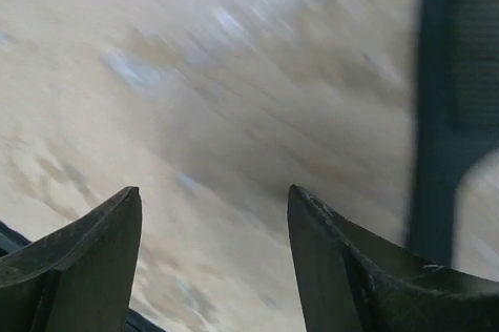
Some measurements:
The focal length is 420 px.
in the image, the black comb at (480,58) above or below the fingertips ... above
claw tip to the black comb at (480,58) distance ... 9.2 centimetres
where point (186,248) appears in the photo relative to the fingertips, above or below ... below
